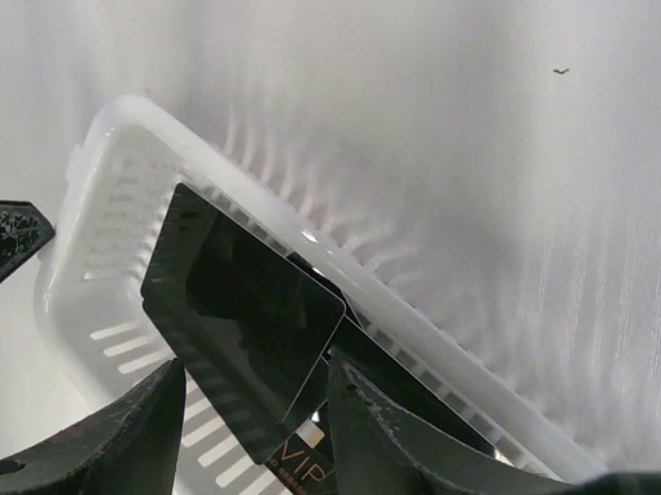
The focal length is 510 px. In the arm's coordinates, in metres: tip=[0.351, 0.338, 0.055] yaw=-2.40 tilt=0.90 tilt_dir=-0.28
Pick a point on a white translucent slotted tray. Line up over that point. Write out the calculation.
White translucent slotted tray: at (135, 153)
Where the gripper would land: (293, 355)
Offset right in the image ≈ -0.062 m
Offset up in the image ≈ 0.068 m
Image right, in the arm's axes = (cos(yaw), sin(yaw)) = (cos(-2.40), sin(-2.40)) = (-0.737, -0.675)
Image up, in the arm's axes = (-sin(yaw), cos(yaw)) = (0.675, -0.737)
Move = offset right · image right + offset up · image up = -0.062 · (-0.737, -0.675) + 0.068 · (0.675, -0.737) = (0.092, -0.008) m
New position = tip + move = (0.351, 0.338) + (0.092, -0.008) = (0.443, 0.330) m
Length of the move = √(0.092² + (-0.008)²) = 0.092 m
Already lined up (within 0.02 m)? 0.092 ≥ 0.02, so no
